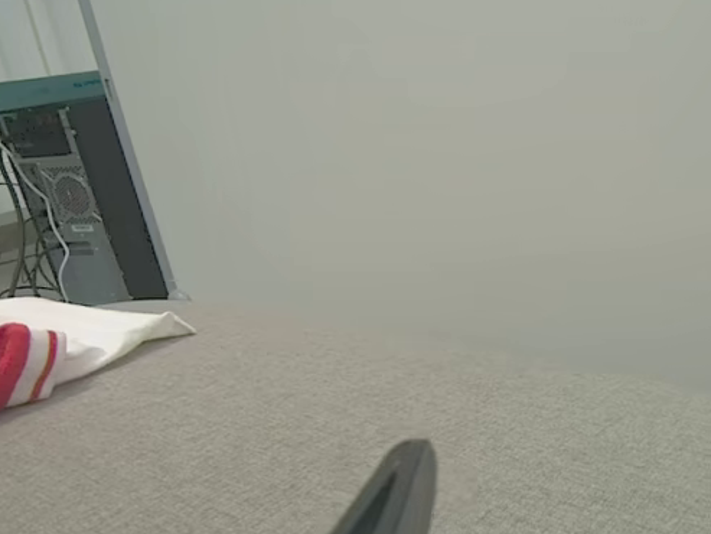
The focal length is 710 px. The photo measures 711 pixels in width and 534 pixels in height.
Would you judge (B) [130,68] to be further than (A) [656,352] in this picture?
Yes

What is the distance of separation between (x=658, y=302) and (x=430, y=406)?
32.4 centimetres

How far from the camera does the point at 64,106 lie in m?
1.518

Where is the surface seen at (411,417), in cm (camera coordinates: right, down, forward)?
(2.3, 6.5, 30.9)

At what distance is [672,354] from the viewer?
1.840 ft

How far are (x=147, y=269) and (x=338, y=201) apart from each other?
100.6 cm

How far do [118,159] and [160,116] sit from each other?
2.427 ft

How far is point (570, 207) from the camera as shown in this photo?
59.3 centimetres

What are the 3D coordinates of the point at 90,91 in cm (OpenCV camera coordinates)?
(-46.5, -31.4, 151.8)

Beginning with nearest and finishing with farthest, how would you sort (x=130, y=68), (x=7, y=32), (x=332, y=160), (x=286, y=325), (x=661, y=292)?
(x=286, y=325), (x=661, y=292), (x=332, y=160), (x=130, y=68), (x=7, y=32)

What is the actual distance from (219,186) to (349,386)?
0.597m

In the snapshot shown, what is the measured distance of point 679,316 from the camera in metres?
0.548

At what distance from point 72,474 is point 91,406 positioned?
71 mm

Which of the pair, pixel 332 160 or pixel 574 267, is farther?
pixel 332 160

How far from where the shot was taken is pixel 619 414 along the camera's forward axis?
284mm

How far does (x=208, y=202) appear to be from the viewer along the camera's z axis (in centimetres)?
94.6

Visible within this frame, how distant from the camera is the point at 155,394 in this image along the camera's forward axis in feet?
1.250

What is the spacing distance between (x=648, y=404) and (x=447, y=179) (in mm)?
415

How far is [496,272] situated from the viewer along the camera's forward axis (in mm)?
671

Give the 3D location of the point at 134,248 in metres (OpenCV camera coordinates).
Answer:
(-0.440, -0.030, 1.679)

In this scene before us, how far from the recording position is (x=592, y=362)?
0.622 m

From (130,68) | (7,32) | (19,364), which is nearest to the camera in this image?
(19,364)

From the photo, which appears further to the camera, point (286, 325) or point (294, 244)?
point (294, 244)
